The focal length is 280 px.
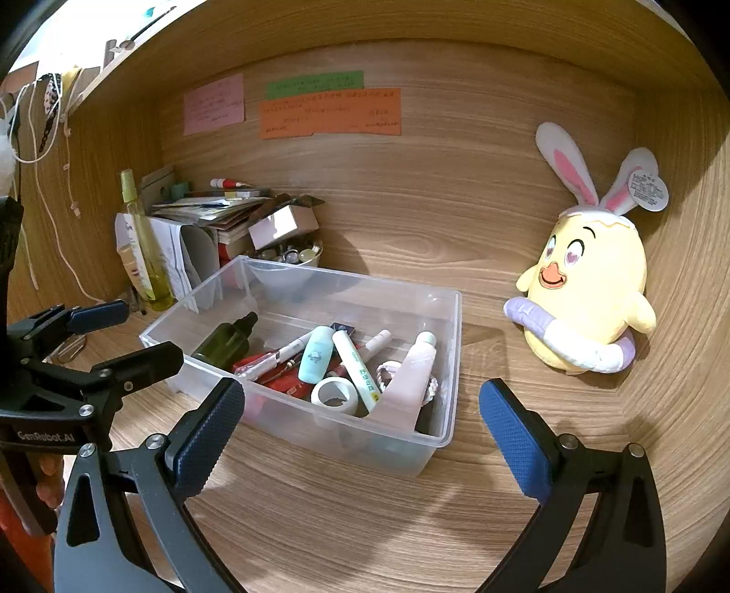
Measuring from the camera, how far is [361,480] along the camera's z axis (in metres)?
0.18

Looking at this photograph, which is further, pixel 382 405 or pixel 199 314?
pixel 199 314

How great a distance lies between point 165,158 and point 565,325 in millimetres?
681

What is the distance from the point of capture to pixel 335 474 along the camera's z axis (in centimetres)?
18.6

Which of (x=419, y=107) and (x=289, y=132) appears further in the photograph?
(x=289, y=132)

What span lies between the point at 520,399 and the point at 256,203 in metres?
0.40

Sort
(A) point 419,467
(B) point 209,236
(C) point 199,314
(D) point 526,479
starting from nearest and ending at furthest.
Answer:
(D) point 526,479, (A) point 419,467, (C) point 199,314, (B) point 209,236

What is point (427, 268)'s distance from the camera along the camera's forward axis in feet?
1.28

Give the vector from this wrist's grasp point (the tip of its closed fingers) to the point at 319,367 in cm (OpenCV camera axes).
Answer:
(-3.7, 1.9, 11.1)

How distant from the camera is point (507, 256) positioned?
0.34 metres

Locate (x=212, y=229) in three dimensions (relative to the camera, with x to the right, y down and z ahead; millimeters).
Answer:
(-196, -99, 329)

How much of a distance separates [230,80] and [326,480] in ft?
1.74

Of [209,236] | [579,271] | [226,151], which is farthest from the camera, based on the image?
[226,151]

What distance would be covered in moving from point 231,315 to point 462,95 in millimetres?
384

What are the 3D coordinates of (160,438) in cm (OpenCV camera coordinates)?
(-6.1, 4.1, 6.3)

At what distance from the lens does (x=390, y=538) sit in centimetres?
14.2

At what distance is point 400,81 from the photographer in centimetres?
26.3

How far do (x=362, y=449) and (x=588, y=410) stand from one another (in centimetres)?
24.2

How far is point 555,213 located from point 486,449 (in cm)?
29.4

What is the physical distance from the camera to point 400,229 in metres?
0.37

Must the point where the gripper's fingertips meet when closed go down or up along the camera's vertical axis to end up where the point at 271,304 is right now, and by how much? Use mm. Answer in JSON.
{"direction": "up", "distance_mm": 36}

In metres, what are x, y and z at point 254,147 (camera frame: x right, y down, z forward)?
(-0.162, -0.240, 0.363)

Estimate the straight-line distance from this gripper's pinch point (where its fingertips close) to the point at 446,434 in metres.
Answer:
0.06

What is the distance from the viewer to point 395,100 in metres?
0.28

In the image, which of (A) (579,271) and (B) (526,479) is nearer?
(B) (526,479)

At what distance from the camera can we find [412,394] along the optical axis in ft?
0.65

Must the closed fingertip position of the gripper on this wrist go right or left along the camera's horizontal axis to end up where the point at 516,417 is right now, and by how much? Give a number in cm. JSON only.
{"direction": "right", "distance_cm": 5.1}
